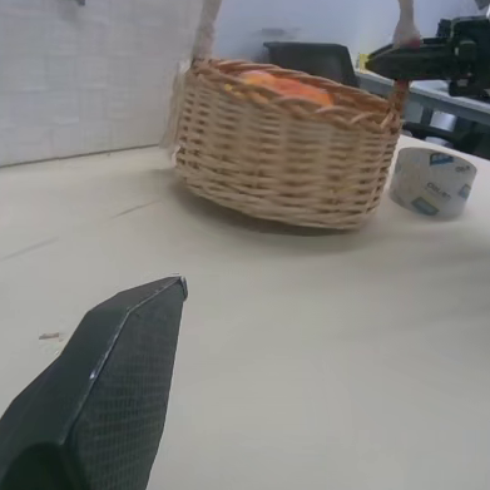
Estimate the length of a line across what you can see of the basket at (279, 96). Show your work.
True size ≈ 18.1 cm
Opposite edges: (189, 67), (398, 135)
Apparent size = √((398 − 189)² + (135 − 67)²) = 220 px
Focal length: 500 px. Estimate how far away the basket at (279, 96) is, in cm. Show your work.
Depth = focal length × true size ÷ apparent size = 500 × 18.1 ÷ 220 = 41.1 cm
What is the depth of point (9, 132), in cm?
45.1
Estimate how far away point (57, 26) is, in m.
0.436
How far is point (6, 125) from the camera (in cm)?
44.6
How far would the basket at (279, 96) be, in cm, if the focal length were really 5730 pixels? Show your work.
Depth = focal length × true size ÷ apparent size = 5730 × 18.1 ÷ 220 = 471.4 cm
